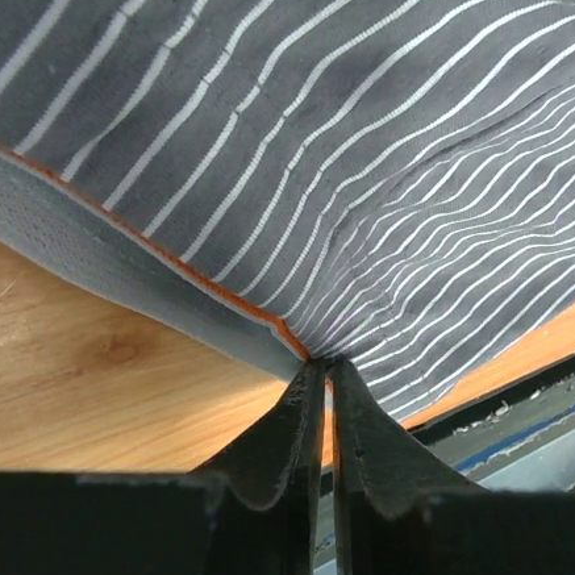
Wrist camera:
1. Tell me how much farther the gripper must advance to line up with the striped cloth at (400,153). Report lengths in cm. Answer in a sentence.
The forward offset of the striped cloth at (400,153) from the gripper's fingertips along the tool axis is 1.2 cm.
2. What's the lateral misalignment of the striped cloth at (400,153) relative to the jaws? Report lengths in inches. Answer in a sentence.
The lateral move that lines the hand up with the striped cloth at (400,153) is 0.6 in right.
